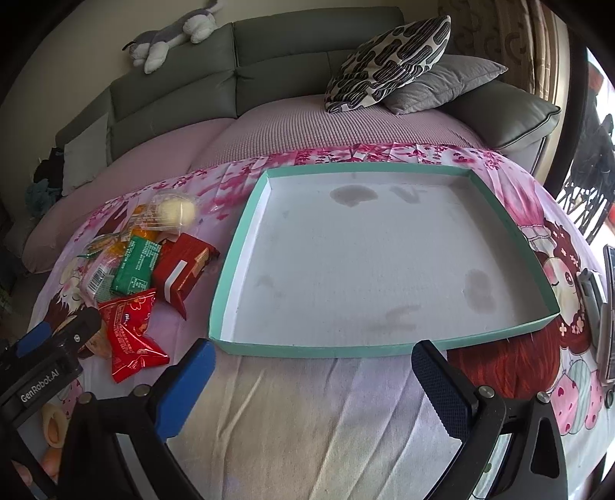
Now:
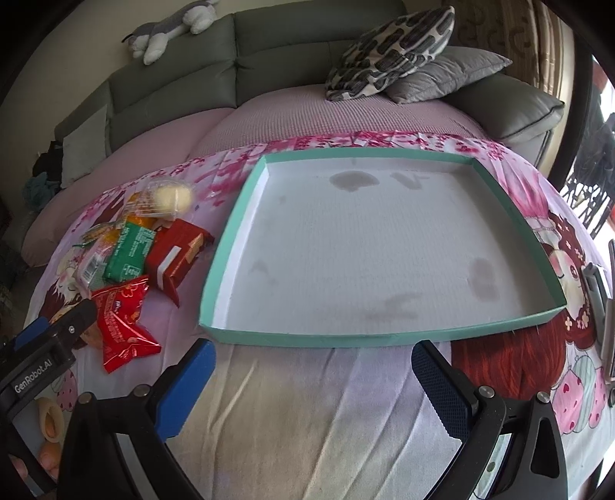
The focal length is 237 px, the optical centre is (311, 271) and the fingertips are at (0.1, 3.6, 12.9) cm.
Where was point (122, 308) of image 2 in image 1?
[131, 321]
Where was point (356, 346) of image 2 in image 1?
[357, 356]
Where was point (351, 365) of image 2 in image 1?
[353, 375]
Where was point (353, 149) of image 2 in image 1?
[353, 163]
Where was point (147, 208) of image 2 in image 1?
[152, 221]
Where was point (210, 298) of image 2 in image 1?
[218, 312]
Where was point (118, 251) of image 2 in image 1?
[125, 264]
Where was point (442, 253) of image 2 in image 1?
[440, 265]
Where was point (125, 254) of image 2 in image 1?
[132, 267]
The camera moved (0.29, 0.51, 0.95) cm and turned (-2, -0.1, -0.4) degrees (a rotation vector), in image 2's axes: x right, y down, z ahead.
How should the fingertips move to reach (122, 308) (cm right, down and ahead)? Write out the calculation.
Same point in image 1: (131, 321)
Lens distortion: too large to triangulate
Depth by eye ≈ 15.3 cm
Right of the camera ≈ -16.2 cm
Down from the camera ≈ 3.2 cm
Offset = (right, down, depth) - fingertips = (-16.2, 3.2, 15.3) - (0.1, 3.6, 12.9) = (-16.3, -0.4, 2.4) cm
Would the fingertips close on that exact spot? no
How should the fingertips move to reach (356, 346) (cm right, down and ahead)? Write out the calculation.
Same point in image 1: (357, 356)
Lens distortion: small
Corrected for the turn = (357, 356) rotated by (2, 0.1, 0.4) degrees = (356, 347)
Disparity in y = 347 - 346 = 1 px, too small to triangulate
Depth by eye ≈ 14.4 cm
Right of the camera ≈ 2.8 cm
Down from the camera ≈ 4.7 cm
Offset = (right, down, depth) - fingertips = (2.8, 4.7, 14.4) - (0.1, 3.6, 12.9) = (2.7, 1.1, 1.5) cm
Would the fingertips close on that exact spot? maybe
